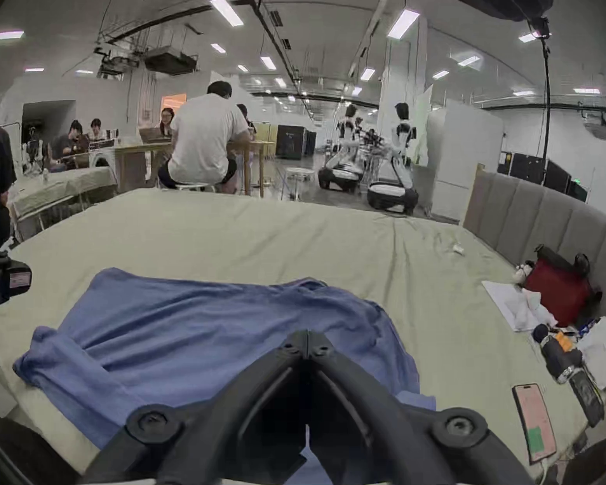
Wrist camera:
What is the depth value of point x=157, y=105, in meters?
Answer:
Looks like 5.549m.
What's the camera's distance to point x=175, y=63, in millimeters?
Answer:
Roughly 4341mm.
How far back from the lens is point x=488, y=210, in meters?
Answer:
0.817m or so.
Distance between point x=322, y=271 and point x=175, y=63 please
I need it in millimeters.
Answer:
roughly 7561mm
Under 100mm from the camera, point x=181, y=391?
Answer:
no
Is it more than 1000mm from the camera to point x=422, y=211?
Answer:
yes
